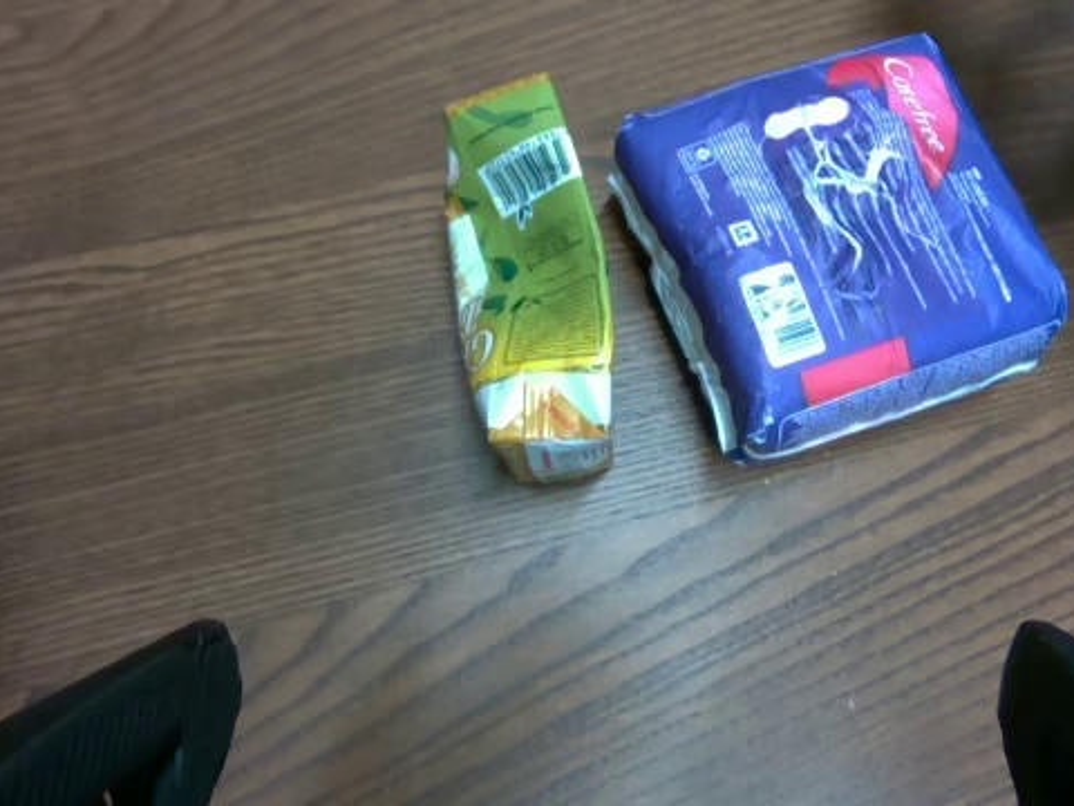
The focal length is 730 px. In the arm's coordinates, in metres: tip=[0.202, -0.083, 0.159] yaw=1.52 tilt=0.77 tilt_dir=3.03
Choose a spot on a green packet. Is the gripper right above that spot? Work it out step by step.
Green packet: at (526, 245)
Spot straight below the gripper: (572, 645)
Error right in the image ≈ -0.019 m
Error up in the image ≈ 0.126 m
Image right, in the arm's axes = (cos(yaw), sin(yaw)) = (cos(1.52), sin(1.52)) = (0.051, 0.999)
Image up, in the arm's axes = (-sin(yaw), cos(yaw)) = (-0.999, 0.051)
Move = error right · image right + error up · image up = -0.019 · (0.051, 0.999) + 0.126 · (-0.999, 0.051) = (-0.127, -0.013) m
Goal = tip + move = (0.202, -0.083) + (-0.127, -0.013) = (0.075, -0.096) m
Distance to move = √((-0.127)² + (-0.013)²) = 0.128 m
Lined up (within 0.02 m)? 0.128 ≥ 0.02, so no
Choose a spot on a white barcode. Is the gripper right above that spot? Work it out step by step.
White barcode: at (775, 294)
Spot straight below the gripper: (572, 645)
Error right in the image ≈ 0.062 m
Error up in the image ≈ 0.110 m
Image right, in the arm's axes = (cos(yaw), sin(yaw)) = (cos(1.52), sin(1.52)) = (0.051, 0.999)
Image up, in the arm's axes = (-sin(yaw), cos(yaw)) = (-0.999, 0.051)
Move = error right · image right + error up · image up = 0.062 · (0.051, 0.999) + 0.110 · (-0.999, 0.051) = (-0.107, 0.068) m
Goal = tip + move = (0.202, -0.083) + (-0.107, 0.068) = (0.095, -0.015) m
Distance to move = √((-0.107)² + 0.068²) = 0.127 m
Lined up (within 0.02 m)? 0.127 ≥ 0.02, so no
